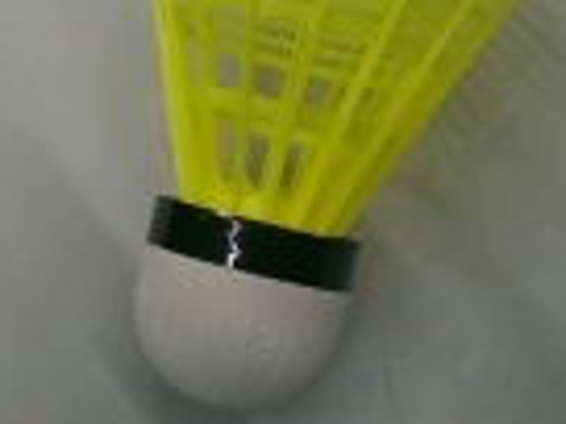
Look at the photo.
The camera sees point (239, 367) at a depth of 0.110 m.
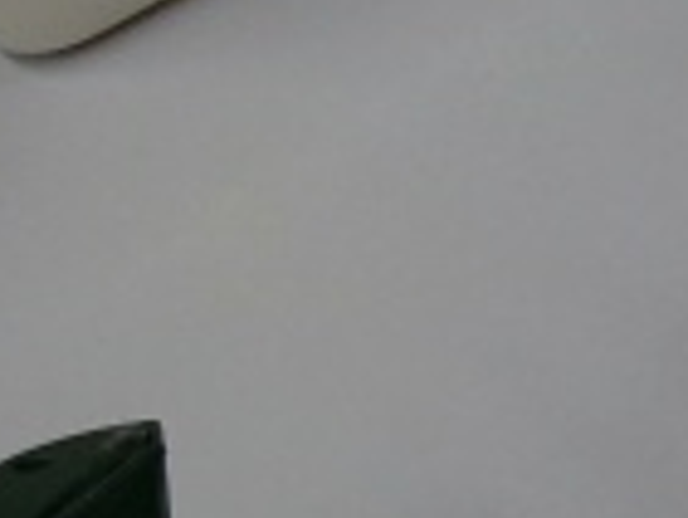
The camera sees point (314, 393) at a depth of 0.240 m.
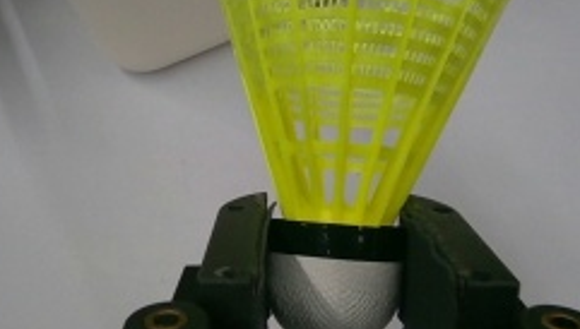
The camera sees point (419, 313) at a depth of 0.083 m.
